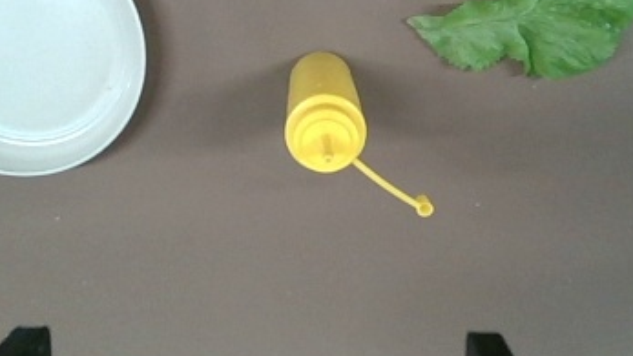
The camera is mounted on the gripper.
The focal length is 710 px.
(1) Can you tell me which way the gripper should slide sideways to avoid the yellow squeeze bottle?
Solution: left
(2) is the beige plate at (11, 42) farther than 0.67 meters from the gripper fingertips, measured straight-line? Reply YES or NO.
Solution: NO
(3) The yellow squeeze bottle is the goal: which vertical direction on screen gets the beige plate at (11, 42) there?
Solution: down
